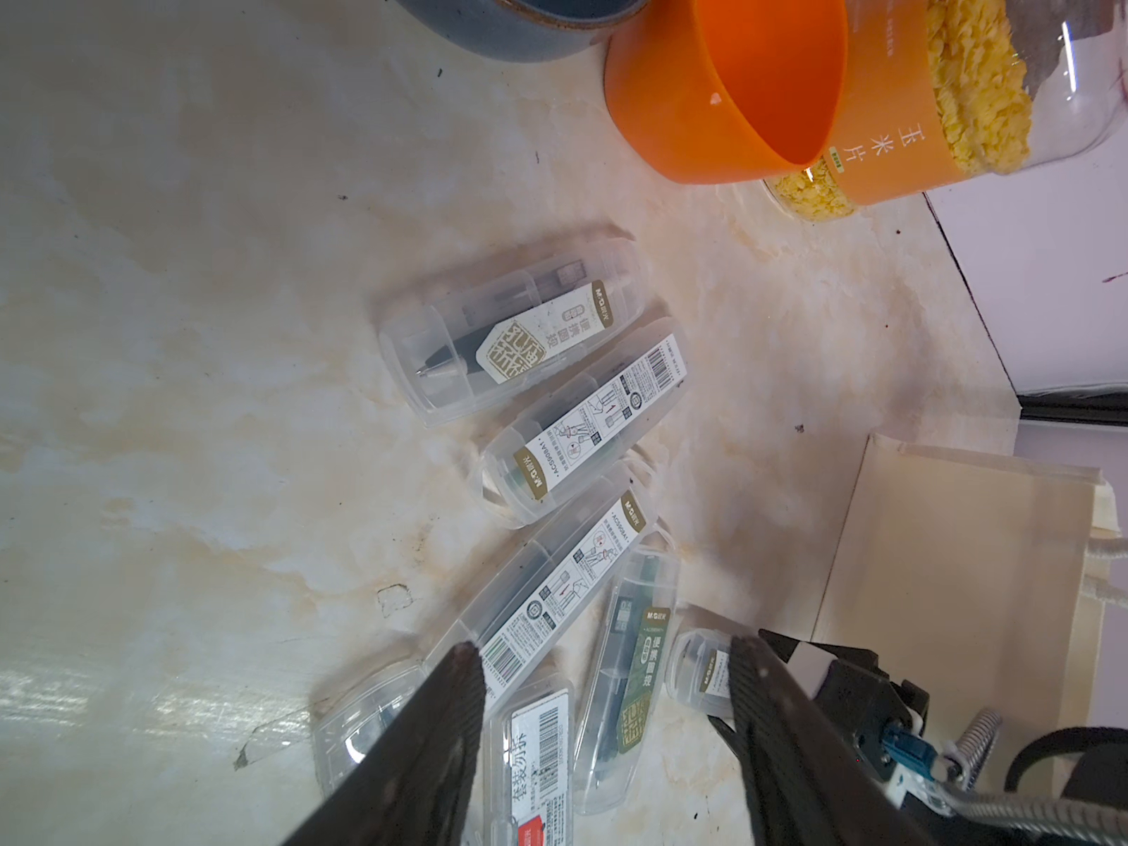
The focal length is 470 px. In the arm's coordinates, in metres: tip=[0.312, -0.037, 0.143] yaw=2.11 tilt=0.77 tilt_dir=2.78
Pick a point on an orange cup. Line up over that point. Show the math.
Orange cup: pixel (715, 101)
Where the gripper would land: (415, 529)
Error right in the picture ≈ 0.099 m
Error up in the picture ≈ 0.165 m
Picture right, in the arm's axes = (cos(yaw), sin(yaw)) = (cos(2.11), sin(2.11)) = (-0.513, 0.858)
Picture up, in the arm's axes = (-sin(yaw), cos(yaw)) = (-0.858, -0.513)
Move = error right × picture right + error up × picture up = 0.099 × (-0.513, 0.858) + 0.165 × (-0.858, -0.513) = (-0.192, 0.000) m
New position = tip + move = (0.312, -0.037) + (-0.192, 0.000) = (0.120, -0.037) m
Length of the move = √((-0.192)² + 0.000²) = 0.192 m
Lined up already (within 0.02 m)? 0.192 ≥ 0.02, so no
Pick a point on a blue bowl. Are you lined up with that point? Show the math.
Blue bowl: pixel (513, 30)
Where the gripper would land: (415, 529)
Error right in the picture ≈ 0.016 m
Error up in the picture ≈ 0.165 m
Picture right, in the arm's axes = (cos(yaw), sin(yaw)) = (cos(2.11), sin(2.11)) = (-0.513, 0.858)
Picture up, in the arm's axes = (-sin(yaw), cos(yaw)) = (-0.858, -0.513)
Move = error right × picture right + error up × picture up = 0.016 × (-0.513, 0.858) + 0.165 × (-0.858, -0.513) = (-0.150, -0.071) m
New position = tip + move = (0.312, -0.037) + (-0.150, -0.071) = (0.162, -0.108) m
Length of the move = √((-0.150)² + (-0.071)²) = 0.166 m
Lined up (within 0.02 m)? 0.166 ≥ 0.02, so no
